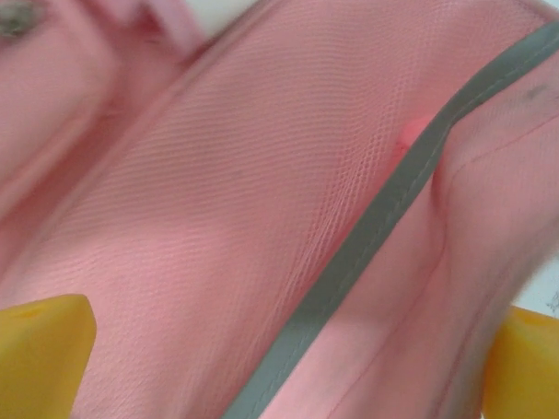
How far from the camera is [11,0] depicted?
0.325 ft

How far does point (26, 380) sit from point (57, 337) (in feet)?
0.036

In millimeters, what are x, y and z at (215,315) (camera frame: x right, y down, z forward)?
(-22, 36, 123)

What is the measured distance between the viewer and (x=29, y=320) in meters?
0.076

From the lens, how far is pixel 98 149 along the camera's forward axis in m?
0.115

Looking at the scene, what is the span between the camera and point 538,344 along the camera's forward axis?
0.071 m

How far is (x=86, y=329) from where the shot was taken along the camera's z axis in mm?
92

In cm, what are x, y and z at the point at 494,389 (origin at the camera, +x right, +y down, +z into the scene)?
(4.9, 4.1, 8.3)

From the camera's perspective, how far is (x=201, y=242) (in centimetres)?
12.2

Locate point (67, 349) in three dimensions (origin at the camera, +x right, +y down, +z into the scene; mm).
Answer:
(-51, 34, 85)

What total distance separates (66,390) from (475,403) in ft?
0.332

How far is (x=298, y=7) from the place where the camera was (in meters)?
0.132

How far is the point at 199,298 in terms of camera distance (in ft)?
0.400

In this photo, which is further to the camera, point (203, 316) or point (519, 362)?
point (203, 316)

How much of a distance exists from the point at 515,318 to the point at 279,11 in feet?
0.397

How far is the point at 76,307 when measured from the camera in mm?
88
